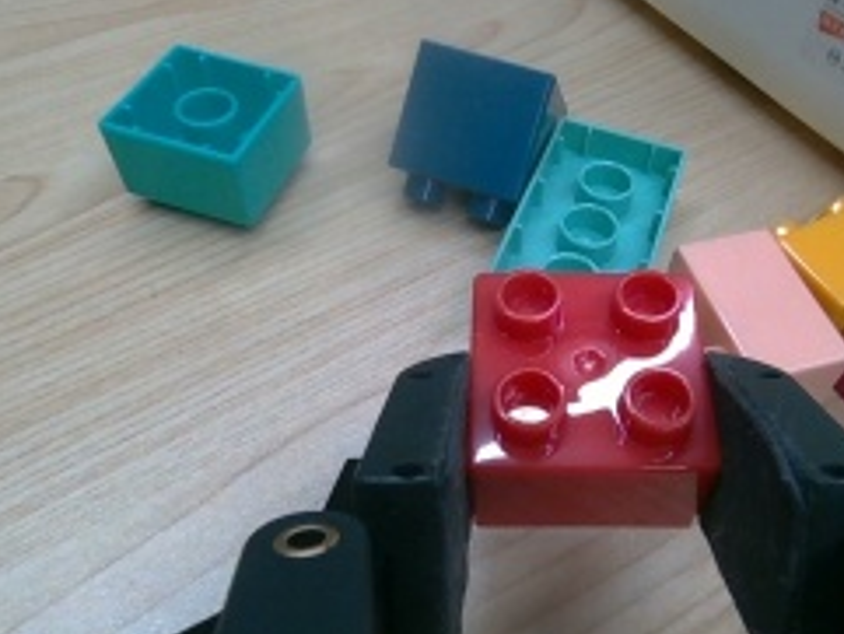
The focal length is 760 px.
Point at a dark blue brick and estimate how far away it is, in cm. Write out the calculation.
Pixel: (474, 120)
Edge pixels: (400, 114), (541, 153)
Size in the image = √((541 − 400)² + (153 − 114)²) = 146 px
Real size ≈ 3.3 cm
Distance from the camera = focal length × real size / size in the image = 760 × 3.3 / 146 = 17.2 cm
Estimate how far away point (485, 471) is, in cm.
9.2
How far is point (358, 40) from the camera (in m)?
0.22
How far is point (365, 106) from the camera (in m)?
0.20
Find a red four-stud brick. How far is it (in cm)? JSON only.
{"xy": [586, 404], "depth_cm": 9.6}
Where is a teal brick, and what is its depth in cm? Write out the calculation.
Pixel: (593, 201)
Edge pixels: (528, 191), (663, 228)
Size in the image = √((663 − 528)² + (228 − 191)²) = 140 px
Real size ≈ 3.2 cm
Distance from the camera = focal length × real size / size in the image = 760 × 3.2 / 140 = 17.4 cm
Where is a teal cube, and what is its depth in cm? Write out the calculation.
Pixel: (204, 127)
Edge pixels: (183, 212), (226, 57)
Size in the image = √((226 − 183)² + (212 − 57)²) = 161 px
Real size ≈ 3.7 cm
Distance from the camera = focal length × real size / size in the image = 760 × 3.7 / 161 = 17.5 cm
